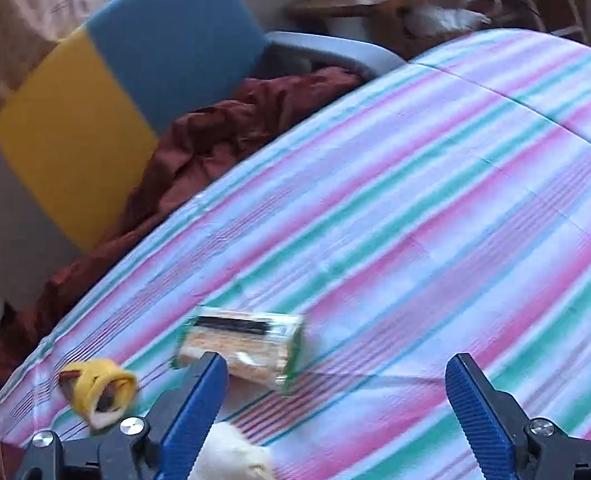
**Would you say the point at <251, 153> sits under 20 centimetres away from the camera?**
No

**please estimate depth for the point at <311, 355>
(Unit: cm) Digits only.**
21.8

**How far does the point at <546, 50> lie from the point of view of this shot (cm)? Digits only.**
32.8

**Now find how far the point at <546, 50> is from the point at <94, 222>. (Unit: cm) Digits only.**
106.1

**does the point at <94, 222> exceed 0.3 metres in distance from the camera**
Yes

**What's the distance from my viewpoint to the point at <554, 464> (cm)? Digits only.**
4.6

